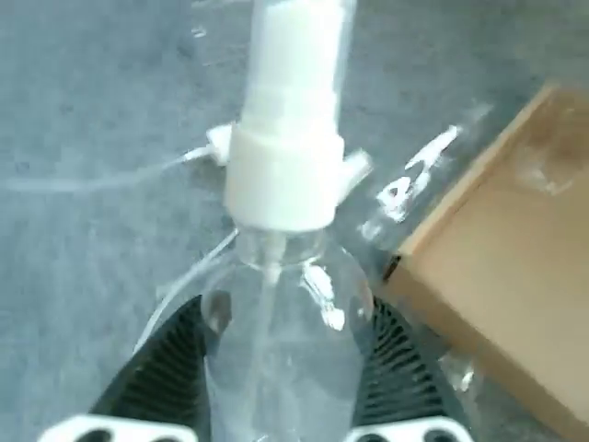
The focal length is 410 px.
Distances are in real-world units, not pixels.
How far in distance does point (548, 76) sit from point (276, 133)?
28.2 centimetres

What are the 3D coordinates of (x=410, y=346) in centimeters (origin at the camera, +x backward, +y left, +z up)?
(-9.6, -2.4, -2.9)

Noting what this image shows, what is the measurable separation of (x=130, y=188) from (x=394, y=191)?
153 mm

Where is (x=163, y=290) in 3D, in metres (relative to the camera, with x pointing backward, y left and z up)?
(-0.213, 0.072, -0.035)

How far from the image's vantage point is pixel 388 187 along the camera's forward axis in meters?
0.244

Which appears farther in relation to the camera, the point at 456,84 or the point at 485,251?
the point at 456,84

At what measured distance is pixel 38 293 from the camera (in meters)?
0.210

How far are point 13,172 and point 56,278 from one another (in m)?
0.077

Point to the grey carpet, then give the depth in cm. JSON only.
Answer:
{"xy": [83, 230], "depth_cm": 22.7}

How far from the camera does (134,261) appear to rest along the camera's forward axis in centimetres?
21.9

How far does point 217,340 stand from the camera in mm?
102

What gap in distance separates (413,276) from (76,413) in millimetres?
161

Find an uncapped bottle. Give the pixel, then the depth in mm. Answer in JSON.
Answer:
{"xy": [420, 180], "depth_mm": 247}

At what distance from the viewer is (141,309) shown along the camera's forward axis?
208 mm

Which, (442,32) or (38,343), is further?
(442,32)

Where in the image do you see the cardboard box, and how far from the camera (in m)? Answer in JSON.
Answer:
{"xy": [515, 250], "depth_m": 0.228}

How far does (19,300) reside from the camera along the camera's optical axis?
0.208m

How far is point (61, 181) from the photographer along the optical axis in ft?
0.788

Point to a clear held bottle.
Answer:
(276, 360)

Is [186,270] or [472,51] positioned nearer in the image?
[186,270]

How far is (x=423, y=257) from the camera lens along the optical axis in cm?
22.3
